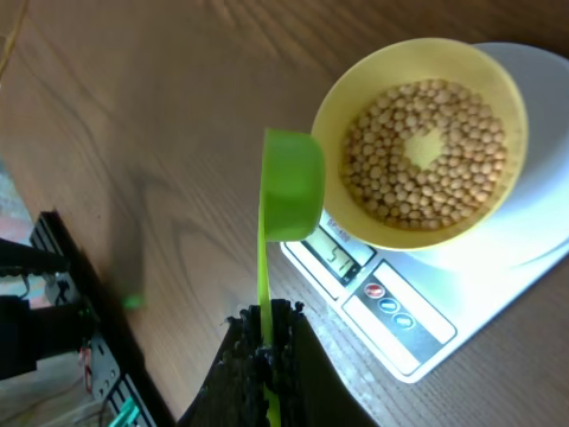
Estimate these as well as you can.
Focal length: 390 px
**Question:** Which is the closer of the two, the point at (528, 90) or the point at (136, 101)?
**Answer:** The point at (528, 90)

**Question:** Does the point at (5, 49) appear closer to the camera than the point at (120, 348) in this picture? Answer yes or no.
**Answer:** No

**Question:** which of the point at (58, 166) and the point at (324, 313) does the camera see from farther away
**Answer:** The point at (58, 166)

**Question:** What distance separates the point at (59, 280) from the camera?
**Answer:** 51.2 centimeters

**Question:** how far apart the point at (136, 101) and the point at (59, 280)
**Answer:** 26.9 centimeters

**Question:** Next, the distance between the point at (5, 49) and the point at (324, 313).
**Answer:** 79.6 centimeters

